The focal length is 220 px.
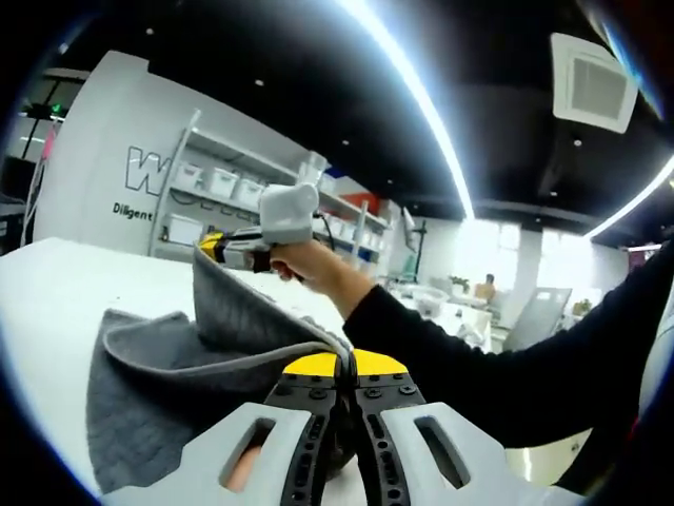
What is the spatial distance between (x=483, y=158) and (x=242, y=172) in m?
3.695

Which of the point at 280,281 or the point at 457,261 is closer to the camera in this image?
the point at 280,281

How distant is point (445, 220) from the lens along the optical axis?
18.588 ft

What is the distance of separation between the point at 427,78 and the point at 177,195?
10.221ft

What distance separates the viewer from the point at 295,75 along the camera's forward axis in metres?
1.970

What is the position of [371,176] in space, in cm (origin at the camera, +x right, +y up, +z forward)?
(61.9, 155.9, 439.3)

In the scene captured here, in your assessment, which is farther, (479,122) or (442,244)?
(442,244)

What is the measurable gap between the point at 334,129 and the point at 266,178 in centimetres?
126.1

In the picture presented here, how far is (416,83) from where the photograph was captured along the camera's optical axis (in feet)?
5.004

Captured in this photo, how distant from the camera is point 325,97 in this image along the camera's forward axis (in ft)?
7.725

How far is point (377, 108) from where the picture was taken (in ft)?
8.033

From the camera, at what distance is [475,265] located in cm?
492.3

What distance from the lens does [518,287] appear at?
410.1 cm

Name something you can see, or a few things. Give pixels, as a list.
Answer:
- towel (158, 380)

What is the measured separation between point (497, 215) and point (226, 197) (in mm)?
5828

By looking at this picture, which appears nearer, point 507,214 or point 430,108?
point 430,108

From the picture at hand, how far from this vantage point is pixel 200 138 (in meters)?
1.713

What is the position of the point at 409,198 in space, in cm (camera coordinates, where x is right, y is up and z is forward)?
(166.6, 131.5, 519.7)
